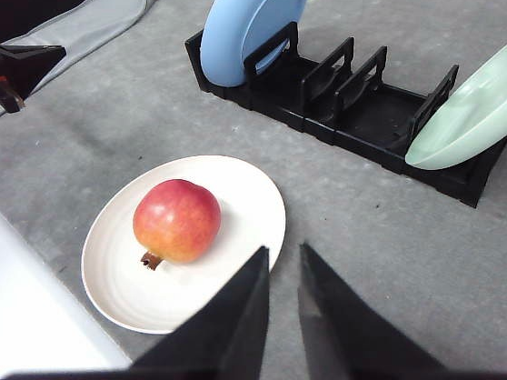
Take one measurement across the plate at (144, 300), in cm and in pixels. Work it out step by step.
Real size: about 20.6 cm
Opposite edges: (88, 296), (272, 181)
Apparent size = sqrt((272 - 88)^2 + (296 - 181)^2) = 217 px
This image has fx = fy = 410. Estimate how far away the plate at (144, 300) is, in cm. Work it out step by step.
Distance from the camera = focal length * real size / apparent size = 410 * 20.6 / 217 = 38.9 cm
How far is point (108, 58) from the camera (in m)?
0.70
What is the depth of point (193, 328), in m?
0.08
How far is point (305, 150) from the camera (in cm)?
49.7
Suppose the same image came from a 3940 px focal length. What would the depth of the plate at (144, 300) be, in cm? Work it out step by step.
Distance from the camera = focal length * real size / apparent size = 3940 * 20.6 / 217 = 374.0 cm
